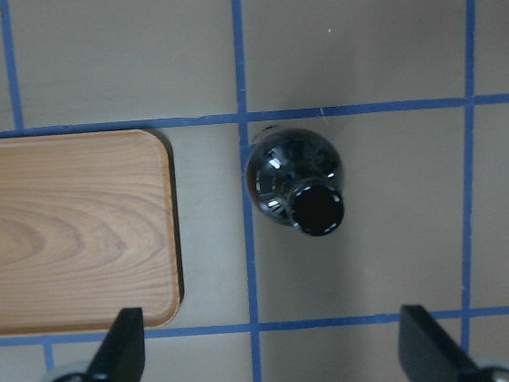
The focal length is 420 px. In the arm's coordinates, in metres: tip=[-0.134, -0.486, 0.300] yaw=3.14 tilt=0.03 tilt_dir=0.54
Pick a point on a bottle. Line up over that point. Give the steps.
Bottle: at (289, 160)
Spot straight below the gripper: (255, 185)
Offset right in the picture: about 0.021 m
Offset up in the picture: about 0.045 m
Picture right, in the arm's axes = (cos(yaw), sin(yaw)) = (cos(3.14), sin(3.14)) = (-1.000, 0.002)
Picture up, in the arm's axes = (-sin(yaw), cos(yaw)) = (-0.002, -1.000)
Move = offset right * picture right + offset up * picture up = 0.021 * (-1.000, 0.002) + 0.045 * (-0.002, -1.000) = (-0.021, -0.045) m
Goal = tip + move = (-0.134, -0.486) + (-0.021, -0.045) = (-0.155, -0.531) m
Length of the move = sqrt((-0.021)^2 + (-0.045)^2) = 0.050 m
Lined up before moving (within 0.02 m)? 0.050 >= 0.02, so no
